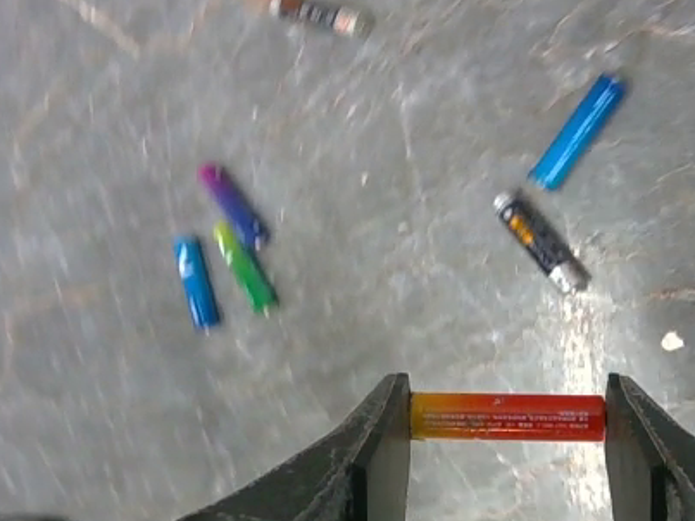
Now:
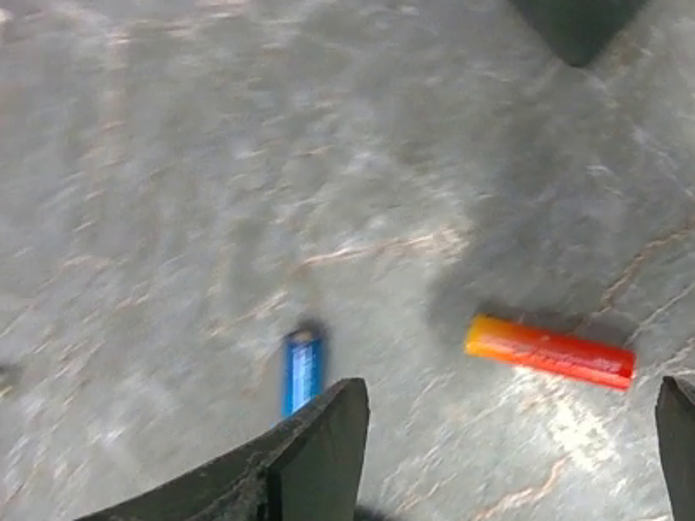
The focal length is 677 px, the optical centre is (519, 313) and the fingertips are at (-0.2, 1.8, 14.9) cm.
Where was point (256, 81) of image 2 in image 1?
out of view
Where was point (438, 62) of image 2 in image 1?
out of view
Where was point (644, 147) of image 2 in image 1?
out of view
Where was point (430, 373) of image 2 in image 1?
[688, 158]
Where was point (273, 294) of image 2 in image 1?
[606, 43]
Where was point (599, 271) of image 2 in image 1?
out of view
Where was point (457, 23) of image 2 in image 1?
out of view
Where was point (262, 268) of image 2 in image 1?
[611, 19]
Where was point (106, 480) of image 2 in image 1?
[382, 132]
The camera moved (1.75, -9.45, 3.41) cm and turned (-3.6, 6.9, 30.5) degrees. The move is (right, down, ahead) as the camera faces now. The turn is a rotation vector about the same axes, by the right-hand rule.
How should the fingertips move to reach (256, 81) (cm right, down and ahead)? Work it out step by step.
Same point in image 1: out of view, so can't triangulate
Depth by eye ~ 16.7 cm
Right of the camera = (x - centre x) * depth / focal length = (256 - 519) * 16.7 / 677 = -6.5 cm
Down from the camera = (y - centre y) * depth / focal length = (81 - 313) * 16.7 / 677 = -5.7 cm
Offset = (right, down, depth) - fingertips = (-6.5, -5.7, 16.7) - (-0.2, 1.8, 14.9) = (-6.3, -7.5, 1.8) cm
Would closing now pinch that exact spot? no
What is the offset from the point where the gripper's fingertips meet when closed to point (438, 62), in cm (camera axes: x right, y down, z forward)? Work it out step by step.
Same point in image 1: out of view, so can't triangulate
Depth by eye ~ 15.9 cm
Right of the camera = (x - centre x) * depth / focal length = (438 - 519) * 15.9 / 677 = -1.9 cm
Down from the camera = (y - centre y) * depth / focal length = (62 - 313) * 15.9 / 677 = -5.9 cm
Offset = (right, down, depth) - fingertips = (-1.9, -5.9, 15.9) - (-0.2, 1.8, 14.9) = (-1.7, -7.7, 1.0) cm
Would closing now pinch that exact spot? no
